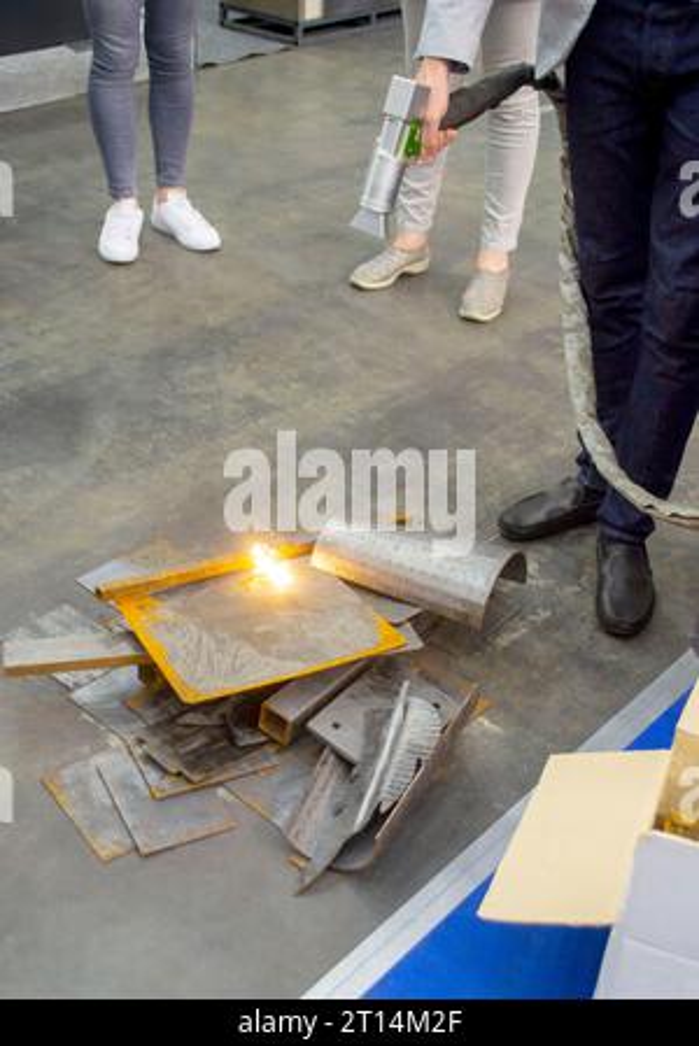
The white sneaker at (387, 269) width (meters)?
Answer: Close to 0.097 m.
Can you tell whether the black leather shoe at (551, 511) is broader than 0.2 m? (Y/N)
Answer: N.
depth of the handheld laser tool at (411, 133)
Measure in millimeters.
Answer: It's roughly 3064 mm from the lens.
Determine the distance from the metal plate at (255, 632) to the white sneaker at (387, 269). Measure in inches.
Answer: Just about 70.3 in.
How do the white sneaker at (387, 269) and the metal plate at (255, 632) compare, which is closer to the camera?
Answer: The metal plate sits closer.
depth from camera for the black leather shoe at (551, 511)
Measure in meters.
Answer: It's 3.683 m away.
